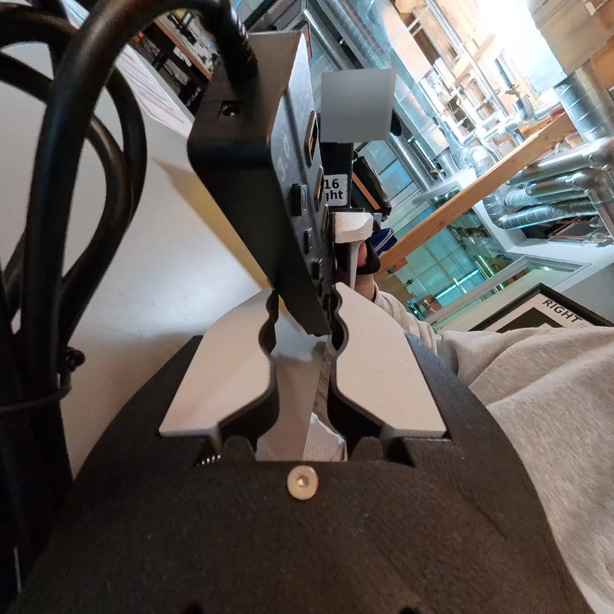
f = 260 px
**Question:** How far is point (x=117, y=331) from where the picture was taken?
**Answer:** Roughly 0.15 m.

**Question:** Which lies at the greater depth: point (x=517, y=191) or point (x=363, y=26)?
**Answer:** It would be point (x=363, y=26).

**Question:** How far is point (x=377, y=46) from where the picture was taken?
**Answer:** Estimated at 4.21 m.

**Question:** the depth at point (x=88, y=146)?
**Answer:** About 0.23 m.

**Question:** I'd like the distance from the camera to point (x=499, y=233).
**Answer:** It's 3.91 m away.

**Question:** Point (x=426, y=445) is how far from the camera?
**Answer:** Around 0.06 m.

